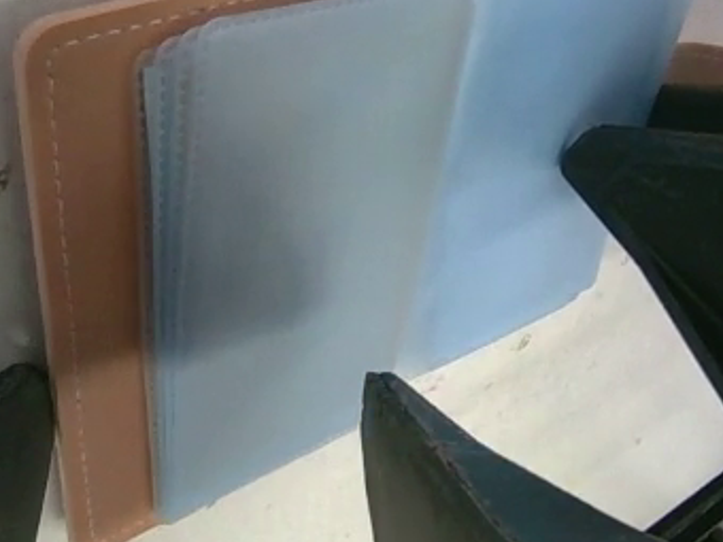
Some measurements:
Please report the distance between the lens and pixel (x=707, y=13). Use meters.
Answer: 0.237 meters
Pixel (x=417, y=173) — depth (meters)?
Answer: 0.169 meters
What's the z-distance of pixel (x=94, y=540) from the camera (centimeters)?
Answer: 16.6 centimeters
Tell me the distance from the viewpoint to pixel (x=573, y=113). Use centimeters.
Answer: 20.1 centimeters
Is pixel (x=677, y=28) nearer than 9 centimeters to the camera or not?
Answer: no
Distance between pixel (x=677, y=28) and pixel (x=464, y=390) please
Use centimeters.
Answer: 10.4 centimeters
